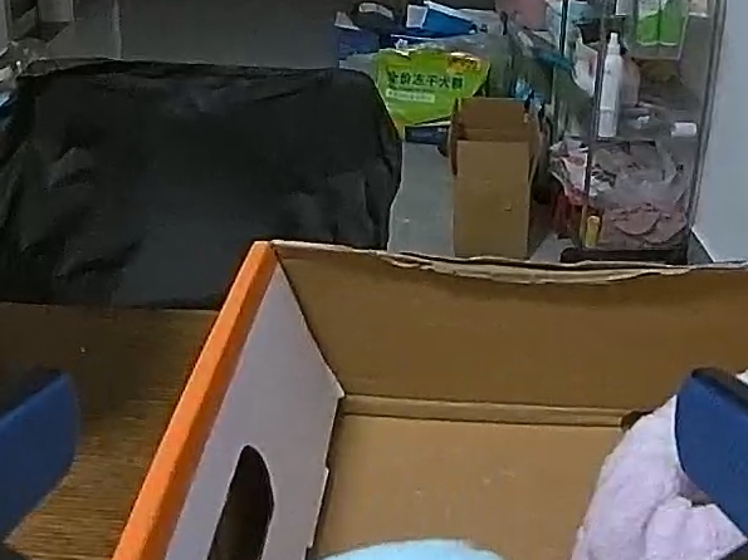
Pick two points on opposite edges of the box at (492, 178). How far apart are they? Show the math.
Physical span ≈ 16.8 cm
Edges: (452, 176), (531, 180)
Apparent span = √((531 − 452)² + (180 − 176)²) = 79 px
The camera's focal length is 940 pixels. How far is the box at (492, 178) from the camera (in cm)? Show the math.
Distance from the camera = focal length × physical span ÷ apparent span = 940 × 16.8 ÷ 79 = 199.9 cm
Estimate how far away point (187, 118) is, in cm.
108.4
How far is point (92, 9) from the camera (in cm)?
414.1
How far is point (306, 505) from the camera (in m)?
0.276
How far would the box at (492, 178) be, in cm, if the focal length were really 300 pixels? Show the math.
Distance from the camera = focal length × physical span ÷ apparent span = 300 × 16.8 ÷ 79 = 63.8 cm
